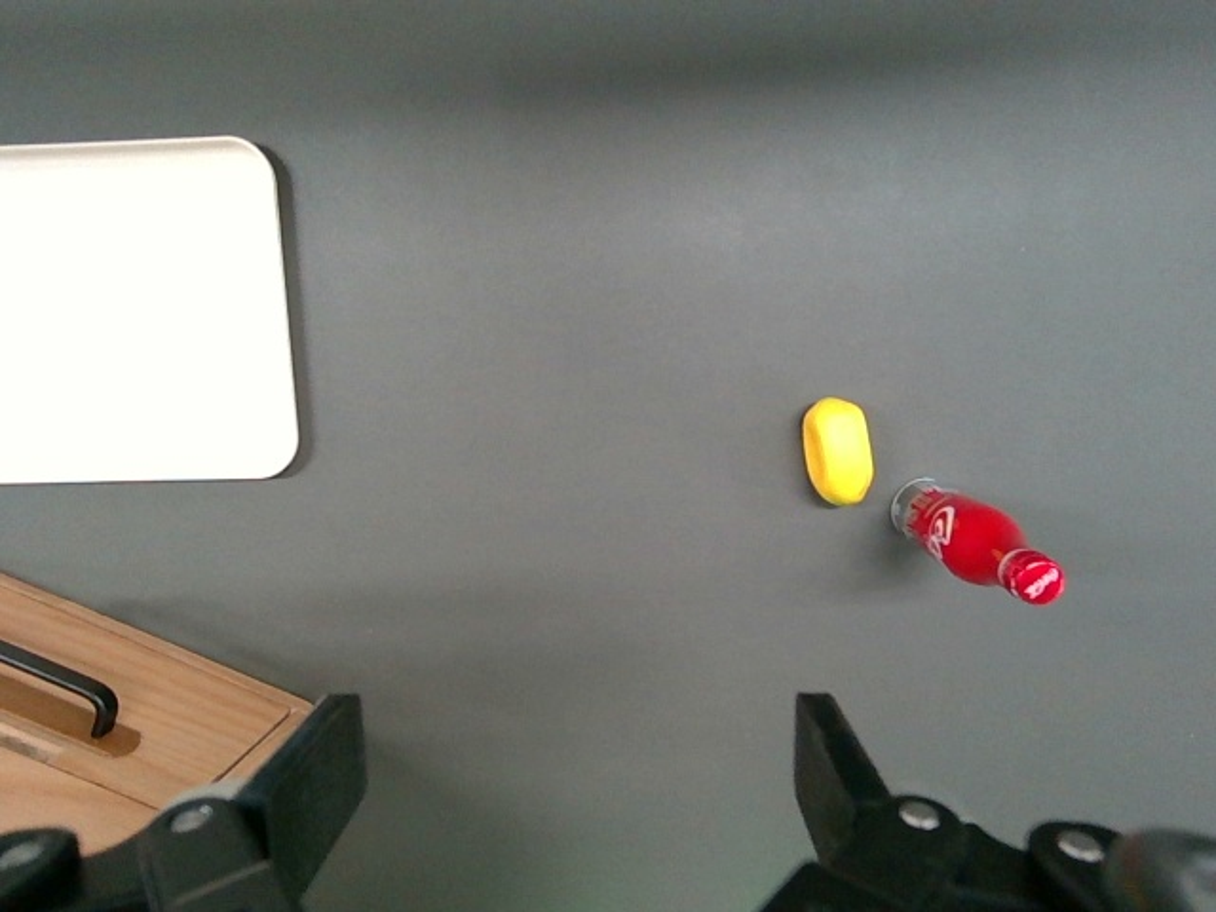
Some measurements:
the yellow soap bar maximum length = 82 mm
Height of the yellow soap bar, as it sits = 44 mm
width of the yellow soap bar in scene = 45 mm
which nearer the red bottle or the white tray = the red bottle
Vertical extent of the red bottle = 184 mm
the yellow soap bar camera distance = 538 mm
